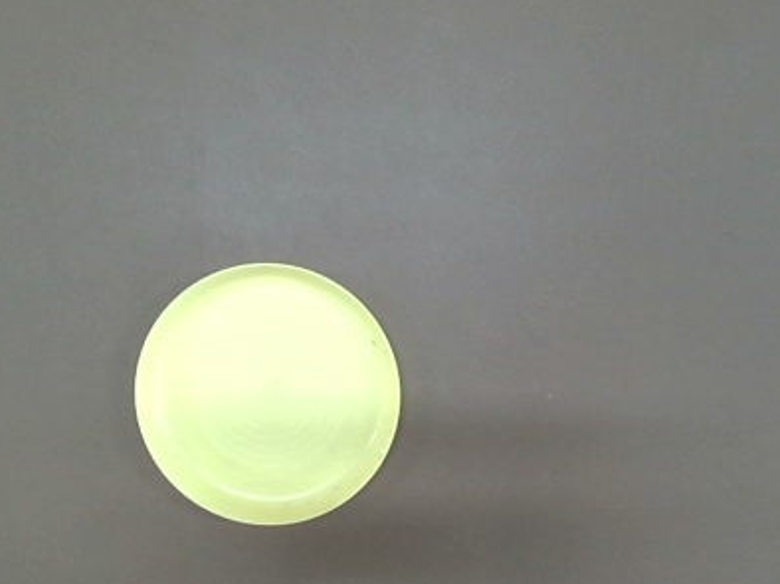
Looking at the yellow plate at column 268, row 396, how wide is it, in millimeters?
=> 187 millimeters.
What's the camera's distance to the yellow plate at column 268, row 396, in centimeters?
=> 55.3 centimeters.
